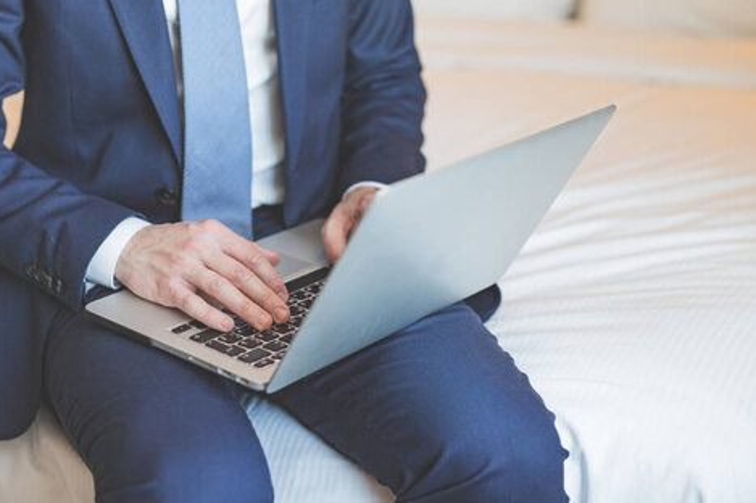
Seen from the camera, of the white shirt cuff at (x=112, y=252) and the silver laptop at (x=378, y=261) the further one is the white shirt cuff.
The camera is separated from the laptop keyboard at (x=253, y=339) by 147.3 centimetres.
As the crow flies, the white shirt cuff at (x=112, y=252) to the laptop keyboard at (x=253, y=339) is 18.1 centimetres.
